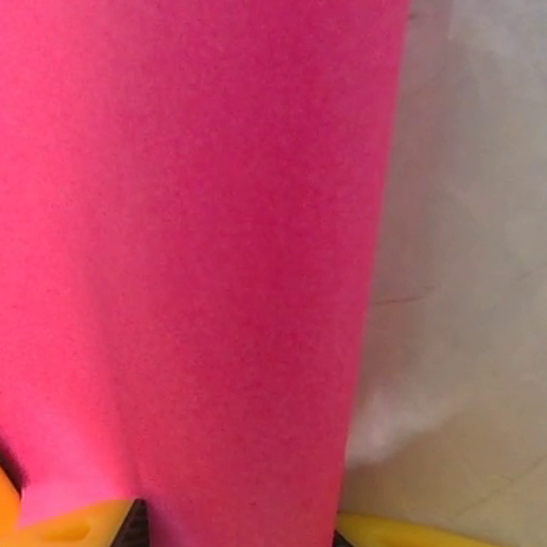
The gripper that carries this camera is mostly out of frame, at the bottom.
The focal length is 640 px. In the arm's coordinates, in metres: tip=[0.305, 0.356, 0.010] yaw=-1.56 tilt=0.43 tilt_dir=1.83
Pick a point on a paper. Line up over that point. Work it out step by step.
Paper: at (128, 228)
Spot straight below the gripper: (243, 534)
Offset right in the image ~ -0.012 m
Offset up in the image ~ 0.048 m
Image right, in the arm's axes = (cos(yaw), sin(yaw)) = (cos(-1.56), sin(-1.56)) = (0.011, -1.000)
Image up, in the arm's axes = (-sin(yaw), cos(yaw)) = (1.000, 0.011)
Move = offset right * image right + offset up * image up = -0.012 * (0.011, -1.000) + 0.048 * (1.000, 0.011) = (0.048, 0.013) m
Target = tip + move = (0.305, 0.356) + (0.048, 0.013) = (0.353, 0.369) m
Length of the move = sqrt(0.048**2 + 0.013**2) = 0.050 m
Already lined up (within 0.02 m)? 0.050 >= 0.02, so no
